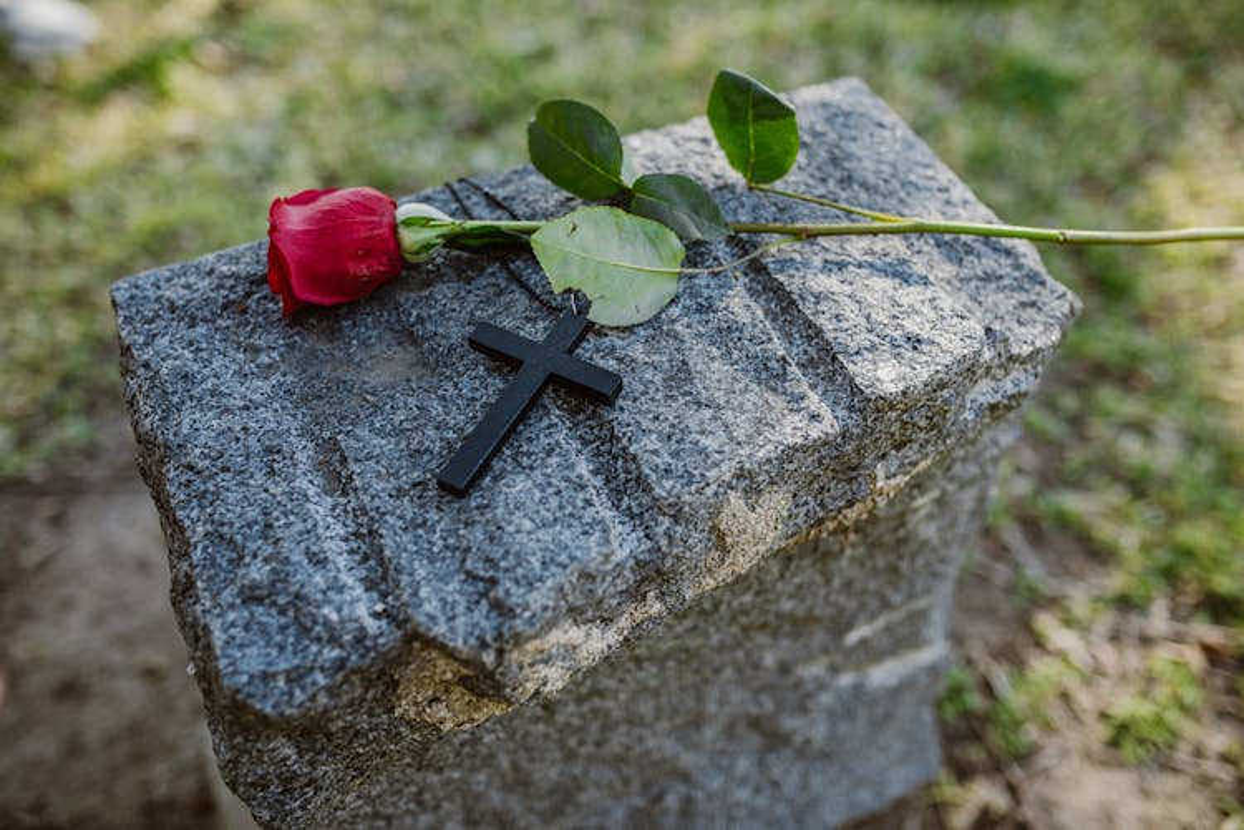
the red rose @ (330, 246) to the green leaf @ (611, 263) dist (centimeters) = 10
the green leaf @ (611, 263) depth estimate (centimeters) = 48
straight-line distance the point at (438, 527) to the cross pendant @ (524, 390) (centimeters) = 6
the cross pendant distance to camera (centimeters) = 47
